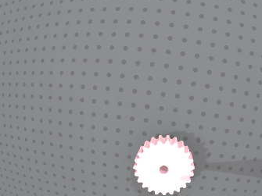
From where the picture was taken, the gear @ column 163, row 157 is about 144 mm away.
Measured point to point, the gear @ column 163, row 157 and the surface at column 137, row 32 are 105 mm apart.
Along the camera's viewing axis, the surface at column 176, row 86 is 154 mm out.
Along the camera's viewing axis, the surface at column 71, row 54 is 169 mm out.
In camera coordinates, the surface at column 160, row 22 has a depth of 152 mm.
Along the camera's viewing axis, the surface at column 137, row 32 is 156 mm out.
